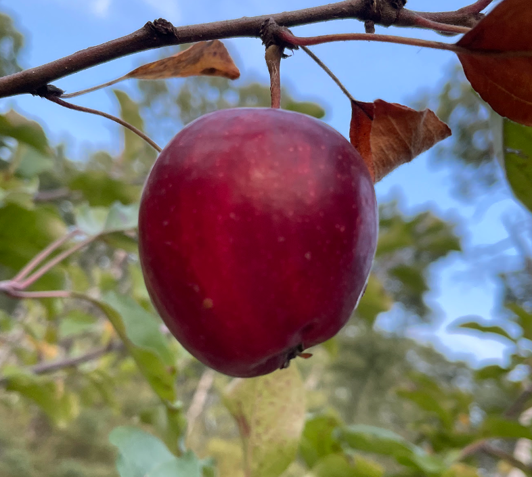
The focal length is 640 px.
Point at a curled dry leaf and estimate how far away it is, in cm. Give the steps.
Location: (181, 65)
Opposite edges: (61, 95), (230, 56)
Size in pixels = sqrt((230 - 61)^2 + (95 - 56)^2) = 173 px
Actual size ≈ 4.8 cm
Depth = focal length * actual size / size in pixels = 640 * 4.8 / 173 = 17.8 cm
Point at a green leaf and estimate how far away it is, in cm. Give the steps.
Location: (390, 448)
Opposite edges: (338, 430), (446, 467)
Size in pixels = sqrt((446 - 338)^2 + (467 - 430)^2) = 114 px
Actual size ≈ 4.7 cm
Depth = focal length * actual size / size in pixels = 640 * 4.7 / 114 = 26.4 cm
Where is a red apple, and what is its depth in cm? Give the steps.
Location: (256, 236)
Opposite edges: (232, 374), (279, 110)
Size in pixels = sqrt((279 - 232)^2 + (374 - 110)^2) = 268 px
Actual size ≈ 6.1 cm
Depth = focal length * actual size / size in pixels = 640 * 6.1 / 268 = 14.6 cm
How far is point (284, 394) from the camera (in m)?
0.222
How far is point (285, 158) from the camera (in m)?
0.146
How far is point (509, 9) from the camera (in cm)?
13.6
